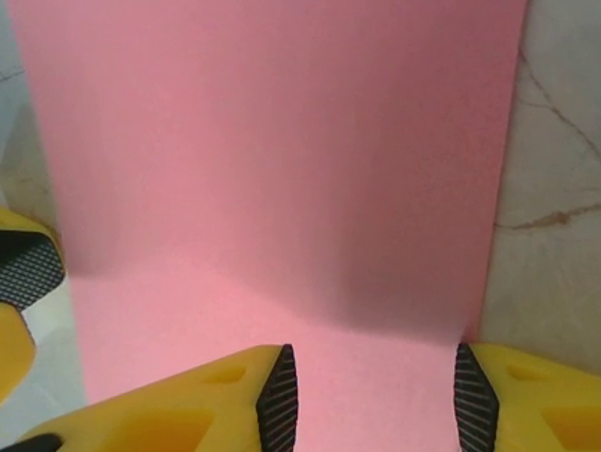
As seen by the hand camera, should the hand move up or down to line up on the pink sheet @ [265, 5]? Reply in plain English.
Go up to aim at the pink sheet.
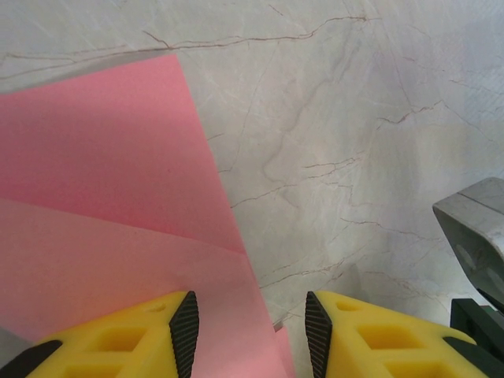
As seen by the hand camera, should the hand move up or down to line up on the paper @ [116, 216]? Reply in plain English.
Go up to aim at the paper @ [116, 216].
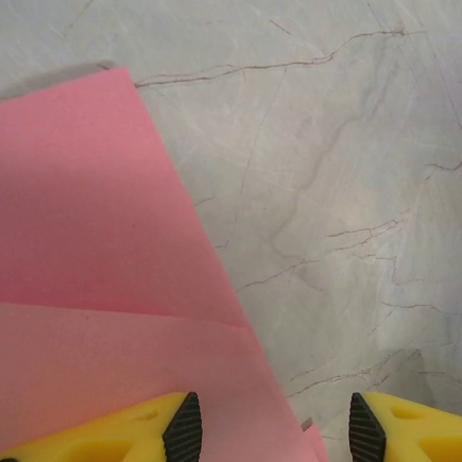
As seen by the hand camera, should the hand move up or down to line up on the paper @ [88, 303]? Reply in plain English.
Go up to aim at the paper @ [88, 303].
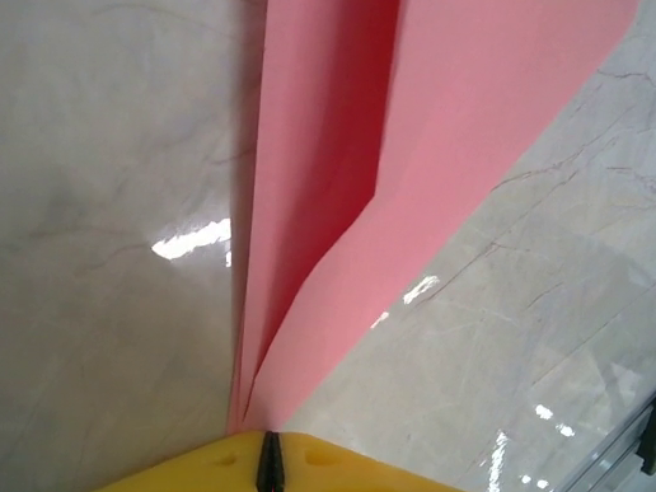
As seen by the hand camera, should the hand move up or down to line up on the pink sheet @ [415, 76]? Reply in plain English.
Go up to aim at the pink sheet.
